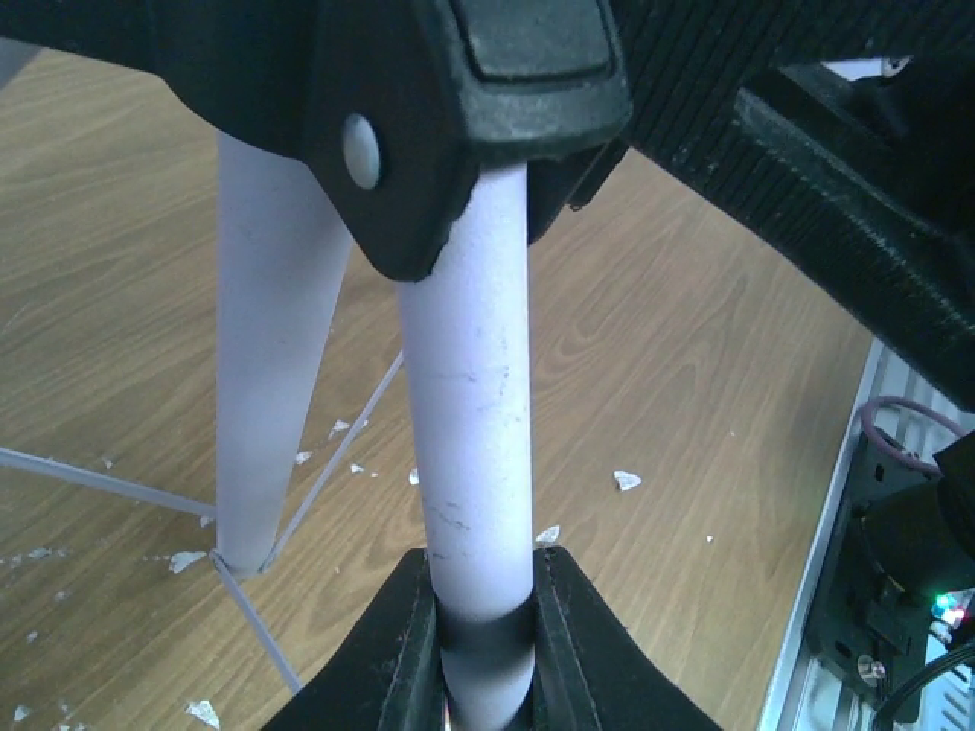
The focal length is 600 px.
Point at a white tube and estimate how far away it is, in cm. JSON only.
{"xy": [465, 316], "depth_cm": 5.8}
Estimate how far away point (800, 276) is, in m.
0.536
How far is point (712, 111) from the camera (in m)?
0.059
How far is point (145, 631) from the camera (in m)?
0.229
